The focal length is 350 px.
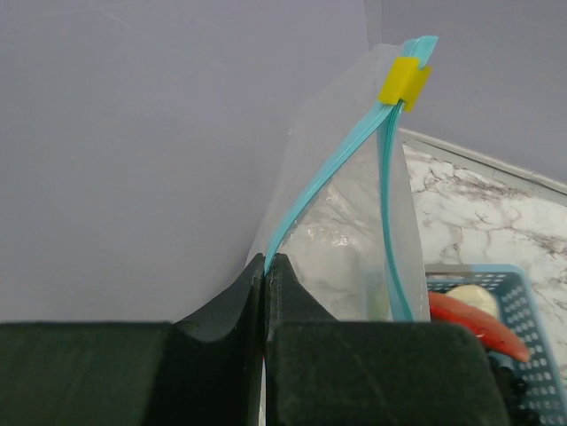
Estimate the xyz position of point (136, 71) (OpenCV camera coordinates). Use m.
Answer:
(-0.134, -0.130, 0.308)

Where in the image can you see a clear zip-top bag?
[354,223]

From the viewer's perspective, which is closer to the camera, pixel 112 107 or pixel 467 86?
pixel 112 107

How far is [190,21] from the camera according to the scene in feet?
1.07

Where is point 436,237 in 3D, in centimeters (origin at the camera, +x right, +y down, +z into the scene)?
(25.1, 3.3, 58.1)

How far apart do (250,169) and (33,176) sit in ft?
0.91

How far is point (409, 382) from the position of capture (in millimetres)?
30

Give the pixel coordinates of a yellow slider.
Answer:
[403,82]

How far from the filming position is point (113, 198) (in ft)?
1.15

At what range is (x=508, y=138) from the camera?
1.939 ft

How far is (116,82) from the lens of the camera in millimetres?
298

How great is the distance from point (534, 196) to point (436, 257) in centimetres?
20.5

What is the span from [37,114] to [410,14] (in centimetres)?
51.4

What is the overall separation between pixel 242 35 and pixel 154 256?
280 millimetres

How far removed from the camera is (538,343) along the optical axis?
44.3 cm

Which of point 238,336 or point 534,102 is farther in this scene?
point 534,102

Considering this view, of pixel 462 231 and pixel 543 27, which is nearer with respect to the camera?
pixel 543 27

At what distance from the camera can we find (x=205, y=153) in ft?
1.38

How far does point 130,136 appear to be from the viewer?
33.3 centimetres
